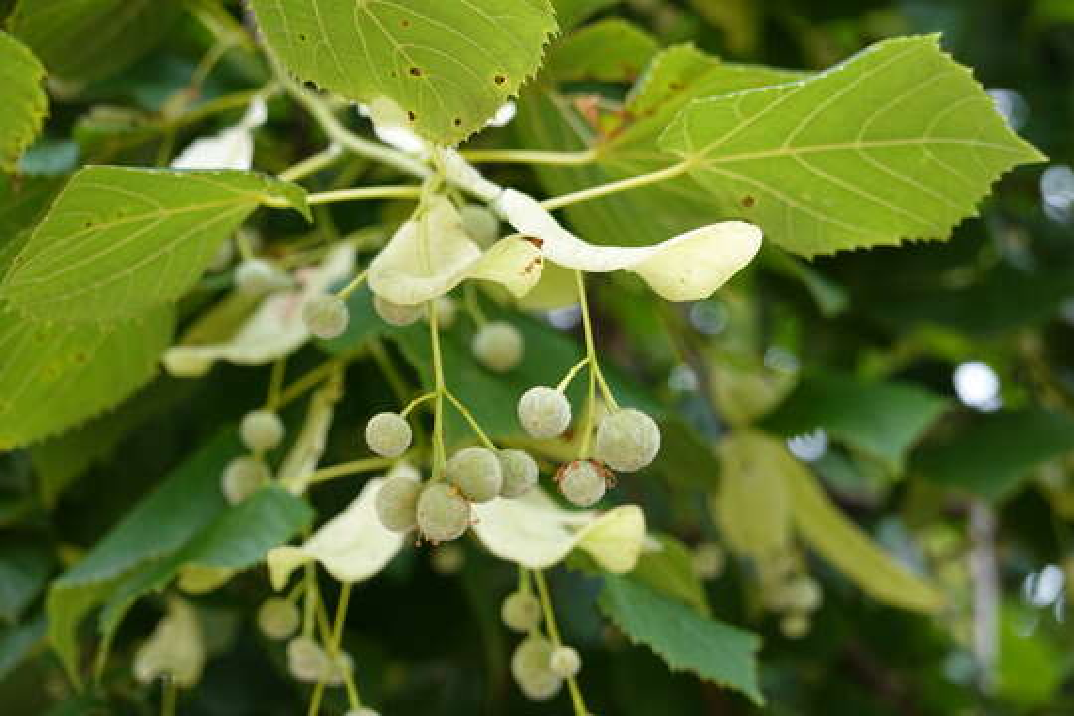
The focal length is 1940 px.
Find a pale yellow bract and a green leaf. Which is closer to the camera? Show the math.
Pale yellow bract: at (651, 263), depth ~ 26.8 cm
Green leaf: at (852, 148), depth ~ 31.6 cm
Compare the depths: 26.8 < 31.6
Closer: pale yellow bract
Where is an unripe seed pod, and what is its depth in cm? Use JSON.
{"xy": [627, 440], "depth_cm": 27.0}
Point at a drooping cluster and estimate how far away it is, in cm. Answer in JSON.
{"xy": [444, 488], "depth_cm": 27.5}
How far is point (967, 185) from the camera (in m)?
0.320
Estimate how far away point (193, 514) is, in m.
0.383
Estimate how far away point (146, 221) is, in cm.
30.3
